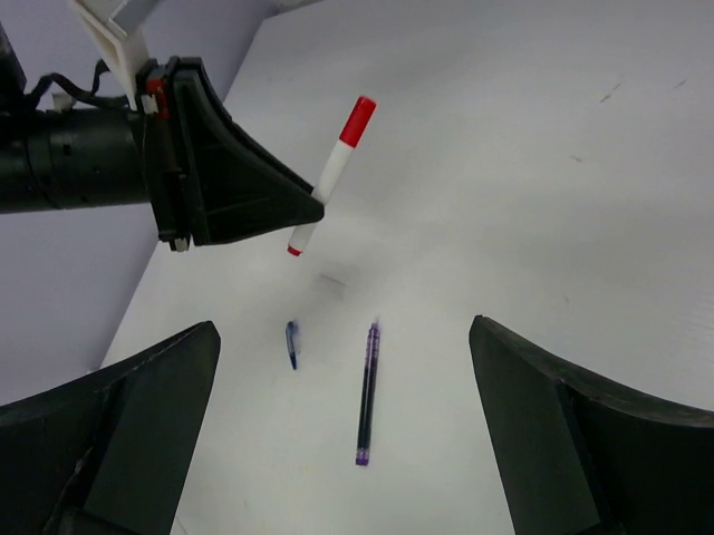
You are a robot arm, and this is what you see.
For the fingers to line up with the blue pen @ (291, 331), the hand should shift 0.06 m left.
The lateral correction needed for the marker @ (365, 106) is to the right.
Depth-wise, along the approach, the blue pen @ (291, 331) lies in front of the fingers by 0.16 m.
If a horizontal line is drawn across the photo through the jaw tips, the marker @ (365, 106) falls above it.
